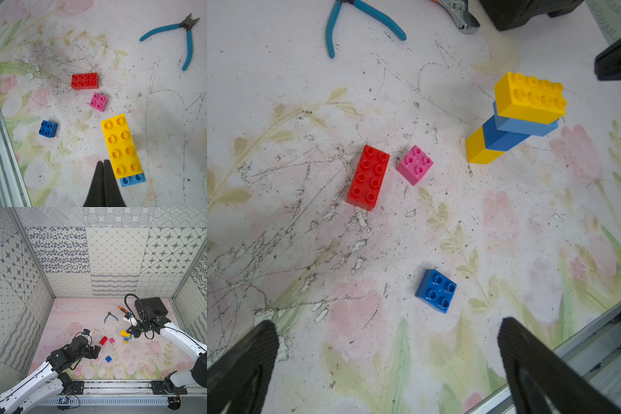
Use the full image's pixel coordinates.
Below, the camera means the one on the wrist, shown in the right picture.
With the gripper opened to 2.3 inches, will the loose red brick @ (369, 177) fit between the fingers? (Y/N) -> Y
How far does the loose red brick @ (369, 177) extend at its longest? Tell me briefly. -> Looks like 2.6 inches.
